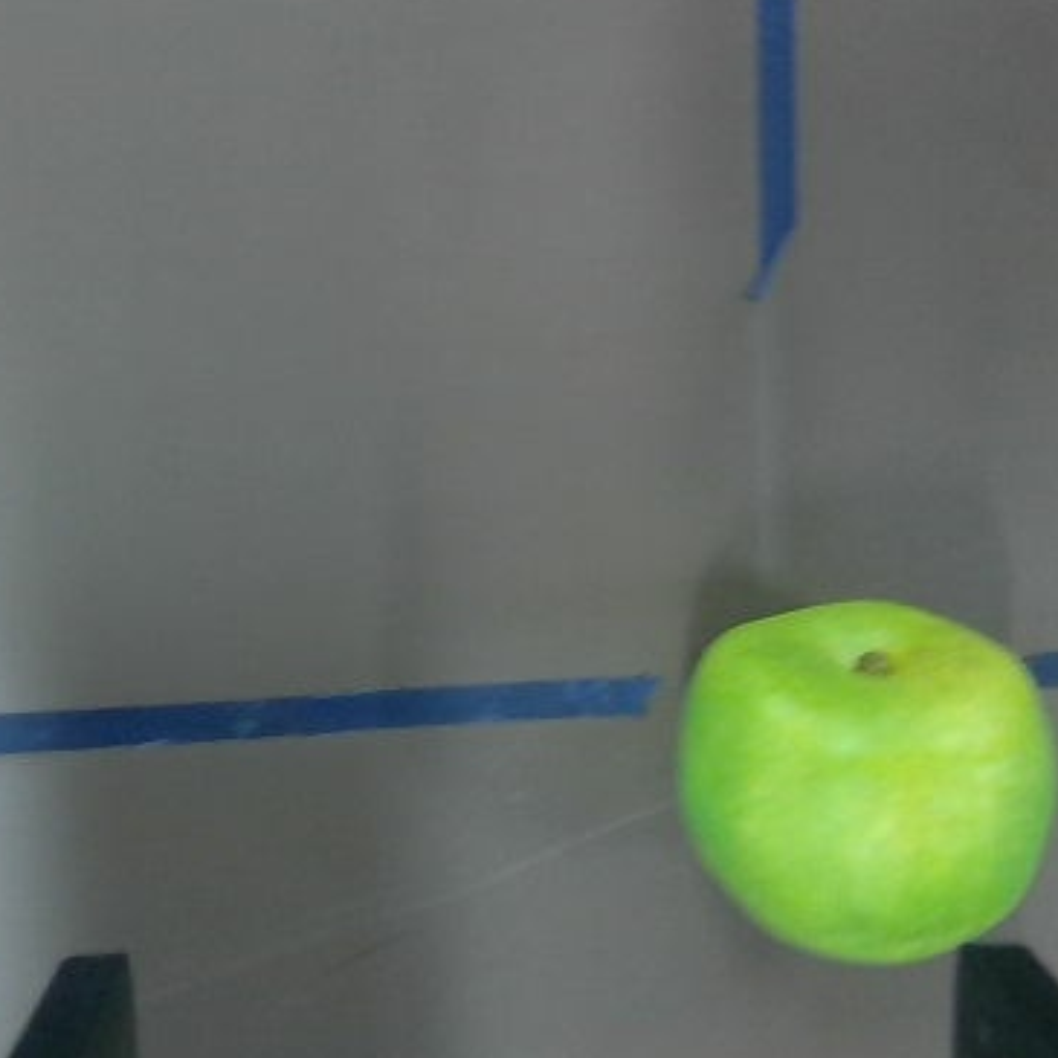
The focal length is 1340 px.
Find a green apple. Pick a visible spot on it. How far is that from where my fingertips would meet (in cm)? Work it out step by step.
Where the fingertips would meet: at (535, 977), depth ≈ 16.0 cm
Green apple: at (865, 737), depth ≈ 27.8 cm
Forward = object depth - fingertip depth = 27.8 - 16.0 = 11.8 cm
Right of the fingertips ≈ 7.7 cm
Down from the fingertips ≈ -0.7 cm
Distance = √(forward² + right² + down²) = √(11.8² + 7.7² + (-0.7)²) = 14.1 cm
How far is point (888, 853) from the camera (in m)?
0.277
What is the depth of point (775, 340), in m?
0.338
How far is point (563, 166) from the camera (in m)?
0.328
